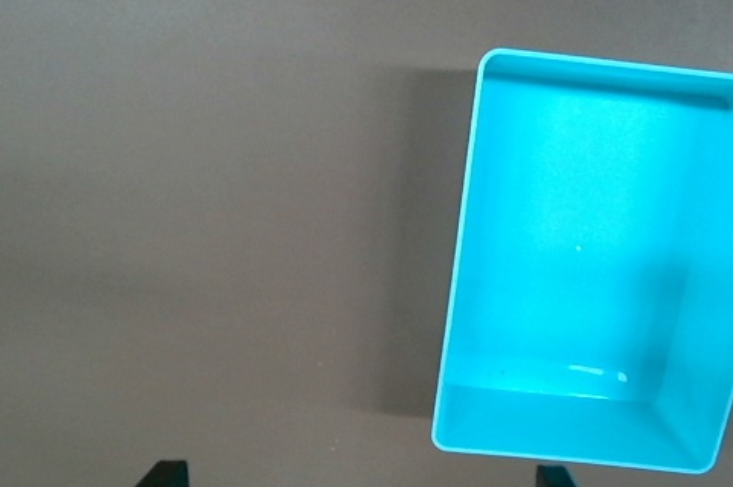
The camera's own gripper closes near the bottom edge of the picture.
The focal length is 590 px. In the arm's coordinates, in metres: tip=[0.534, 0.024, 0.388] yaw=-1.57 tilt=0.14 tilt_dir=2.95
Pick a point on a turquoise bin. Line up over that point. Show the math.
Turquoise bin: pixel (628, 184)
Spot straight below the gripper: (402, 222)
Gap right in the image ≈ 0.205 m
Gap up in the image ≈ 0.032 m
Image right, in the arm's axes = (cos(yaw), sin(yaw)) = (cos(-1.57), sin(-1.57)) = (0.001, -1.000)
Image up, in the arm's axes = (-sin(yaw), cos(yaw)) = (1.000, 0.001)
Move = gap right × image right + gap up × image up = 0.205 × (0.001, -1.000) + 0.032 × (1.000, 0.001) = (0.032, -0.205) m
New position = tip + move = (0.534, 0.024) + (0.032, -0.205) = (0.566, -0.181) m
Distance to move = √(0.032² + (-0.205)²) = 0.207 m
Lined up to begin with (within 0.02 m)? 0.207 ≥ 0.02, so no
